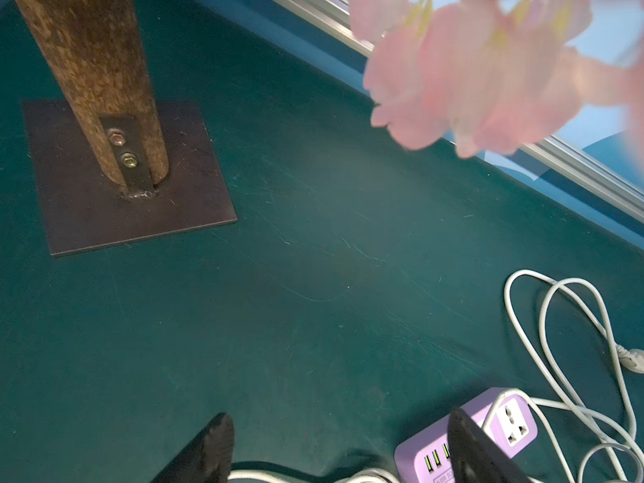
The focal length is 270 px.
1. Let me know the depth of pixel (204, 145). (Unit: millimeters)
296 mm
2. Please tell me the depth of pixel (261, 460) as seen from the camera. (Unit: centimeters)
20.4 cm
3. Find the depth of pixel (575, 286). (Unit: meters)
0.410 m
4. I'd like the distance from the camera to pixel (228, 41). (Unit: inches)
14.5 in
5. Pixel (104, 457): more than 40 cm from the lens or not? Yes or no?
No
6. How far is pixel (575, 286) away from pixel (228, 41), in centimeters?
61.1 cm
